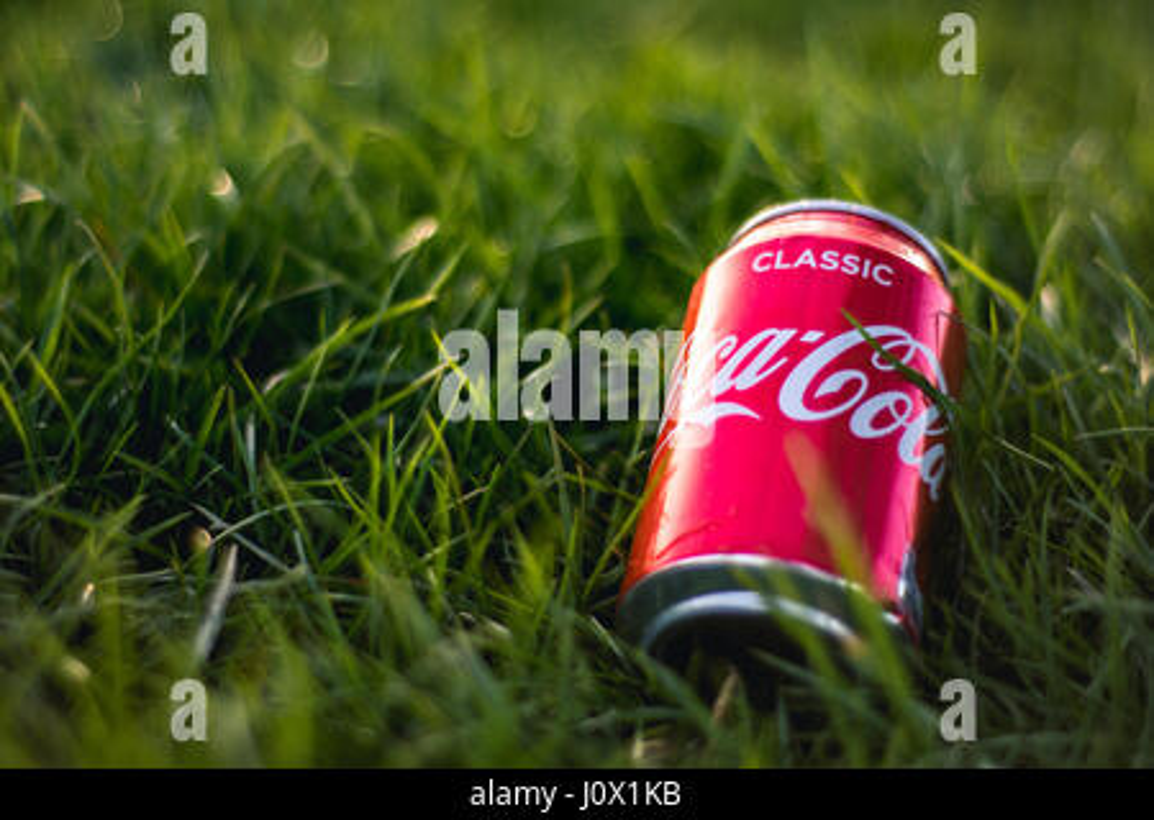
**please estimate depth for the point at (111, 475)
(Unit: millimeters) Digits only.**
385

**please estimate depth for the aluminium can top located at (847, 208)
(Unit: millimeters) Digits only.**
391

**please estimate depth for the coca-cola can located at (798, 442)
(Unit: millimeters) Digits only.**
353

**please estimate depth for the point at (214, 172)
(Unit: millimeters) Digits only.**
466

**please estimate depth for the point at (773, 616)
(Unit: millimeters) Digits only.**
333

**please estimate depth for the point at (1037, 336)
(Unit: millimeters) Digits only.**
423

